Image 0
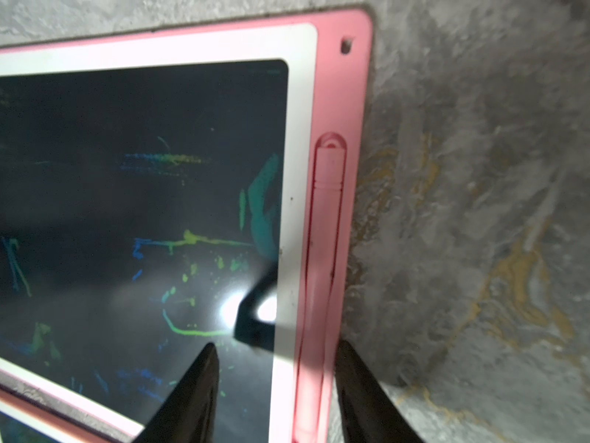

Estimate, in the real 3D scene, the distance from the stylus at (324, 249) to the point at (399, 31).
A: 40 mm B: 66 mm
B

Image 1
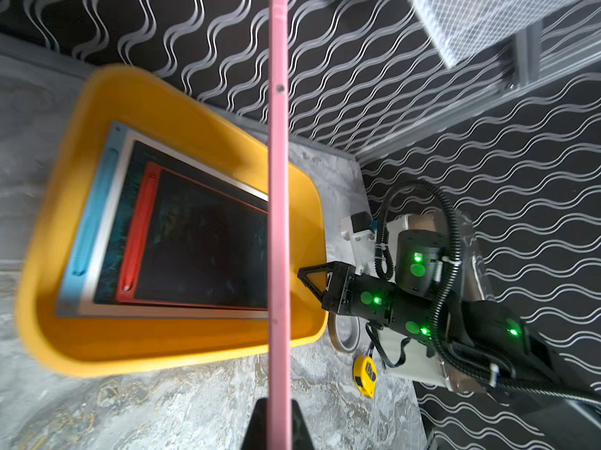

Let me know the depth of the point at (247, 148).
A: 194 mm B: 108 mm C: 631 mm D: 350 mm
D

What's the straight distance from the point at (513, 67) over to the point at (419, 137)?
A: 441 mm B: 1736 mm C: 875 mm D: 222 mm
D

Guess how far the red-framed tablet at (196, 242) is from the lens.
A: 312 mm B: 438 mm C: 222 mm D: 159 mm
A

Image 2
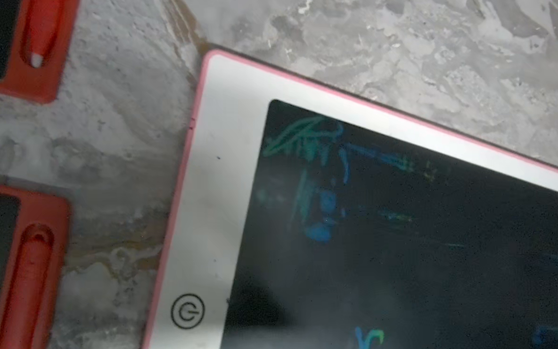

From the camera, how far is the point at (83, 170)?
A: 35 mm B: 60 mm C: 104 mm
C

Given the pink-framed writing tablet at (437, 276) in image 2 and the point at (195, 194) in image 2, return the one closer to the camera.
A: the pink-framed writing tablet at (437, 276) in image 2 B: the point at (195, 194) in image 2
B

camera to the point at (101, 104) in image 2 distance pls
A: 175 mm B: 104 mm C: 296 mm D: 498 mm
B

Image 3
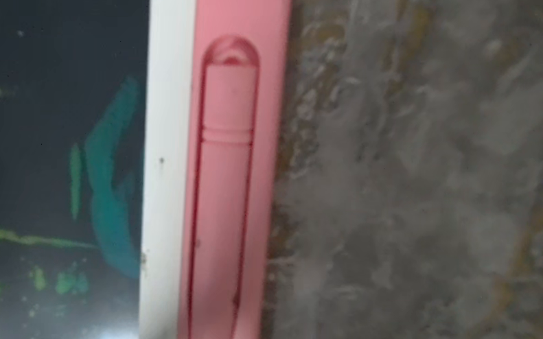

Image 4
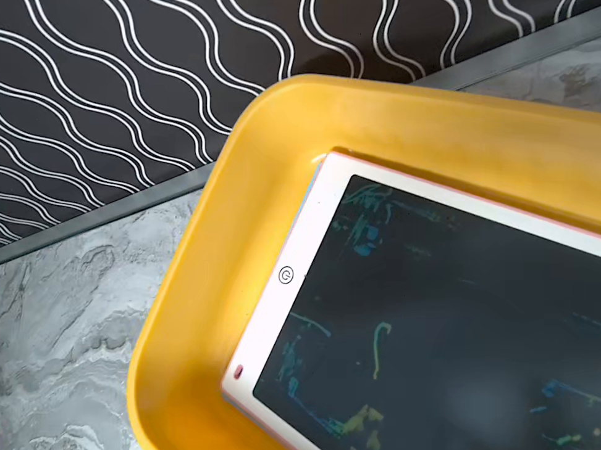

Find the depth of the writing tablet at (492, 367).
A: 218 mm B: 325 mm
A

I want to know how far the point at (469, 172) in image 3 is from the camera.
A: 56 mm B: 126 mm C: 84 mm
C

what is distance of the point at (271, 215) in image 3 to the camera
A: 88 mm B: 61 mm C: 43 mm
A

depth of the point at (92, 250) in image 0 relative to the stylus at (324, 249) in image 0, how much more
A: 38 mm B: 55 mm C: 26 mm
C

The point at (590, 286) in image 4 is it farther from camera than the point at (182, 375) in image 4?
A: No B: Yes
A

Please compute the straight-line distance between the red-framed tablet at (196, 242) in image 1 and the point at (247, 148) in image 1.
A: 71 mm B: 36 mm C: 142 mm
C

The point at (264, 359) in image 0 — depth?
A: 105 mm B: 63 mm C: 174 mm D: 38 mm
A

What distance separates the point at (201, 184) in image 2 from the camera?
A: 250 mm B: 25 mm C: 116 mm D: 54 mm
C

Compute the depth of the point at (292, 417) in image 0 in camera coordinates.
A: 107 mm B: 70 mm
A

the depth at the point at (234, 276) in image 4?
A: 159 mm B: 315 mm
B

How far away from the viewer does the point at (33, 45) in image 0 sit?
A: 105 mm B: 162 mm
A

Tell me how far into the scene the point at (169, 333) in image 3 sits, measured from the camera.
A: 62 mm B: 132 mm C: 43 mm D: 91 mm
D

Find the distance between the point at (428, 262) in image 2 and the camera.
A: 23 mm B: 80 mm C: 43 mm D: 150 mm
D

